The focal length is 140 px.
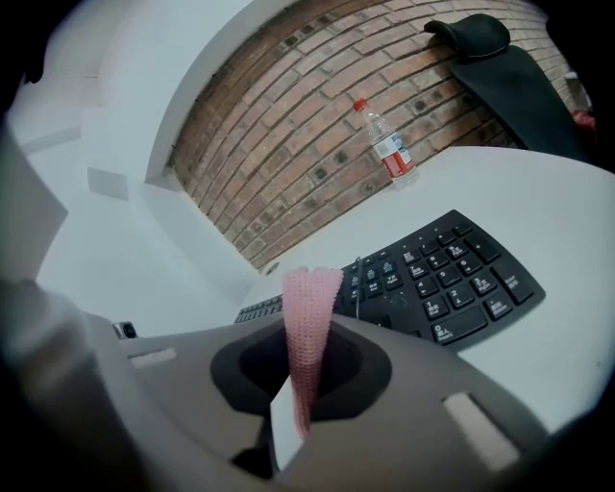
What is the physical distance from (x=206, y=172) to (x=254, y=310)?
1.872ft

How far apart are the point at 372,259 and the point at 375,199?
0.931ft

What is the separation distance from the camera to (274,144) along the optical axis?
404mm

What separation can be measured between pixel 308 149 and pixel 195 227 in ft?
1.860

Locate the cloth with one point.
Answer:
(311, 288)

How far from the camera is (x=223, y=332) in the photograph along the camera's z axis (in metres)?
0.061

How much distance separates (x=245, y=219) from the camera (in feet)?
1.835

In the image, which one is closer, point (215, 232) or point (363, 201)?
point (363, 201)

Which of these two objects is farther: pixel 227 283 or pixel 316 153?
pixel 227 283

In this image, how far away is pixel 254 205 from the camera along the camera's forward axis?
52.0 centimetres

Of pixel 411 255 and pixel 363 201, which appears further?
pixel 363 201

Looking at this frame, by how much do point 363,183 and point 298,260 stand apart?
0.306 metres

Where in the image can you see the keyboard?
[447, 279]

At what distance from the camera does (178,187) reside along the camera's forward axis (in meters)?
0.534

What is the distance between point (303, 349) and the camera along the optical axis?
0.247 feet

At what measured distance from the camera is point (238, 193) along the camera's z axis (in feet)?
1.674

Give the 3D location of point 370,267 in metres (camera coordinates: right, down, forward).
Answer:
(0.071, 0.030, 0.155)

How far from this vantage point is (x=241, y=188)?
0.498 metres

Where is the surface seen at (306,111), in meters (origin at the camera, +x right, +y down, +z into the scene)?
(-0.005, -0.377, 0.341)
